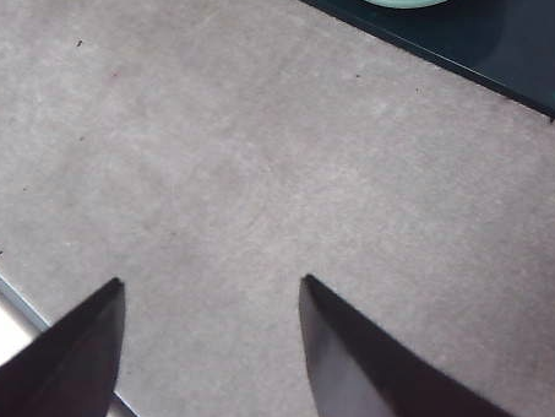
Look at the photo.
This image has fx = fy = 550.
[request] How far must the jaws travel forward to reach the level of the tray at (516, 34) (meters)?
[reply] 0.208
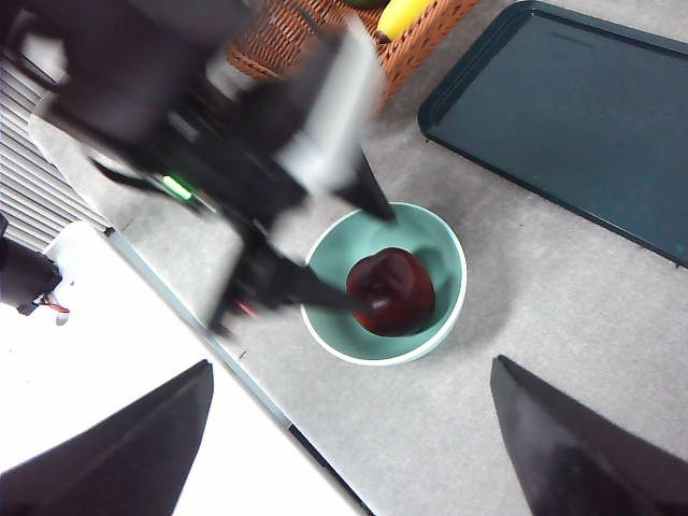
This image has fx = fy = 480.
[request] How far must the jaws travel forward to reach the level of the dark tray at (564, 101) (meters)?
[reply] 0.310
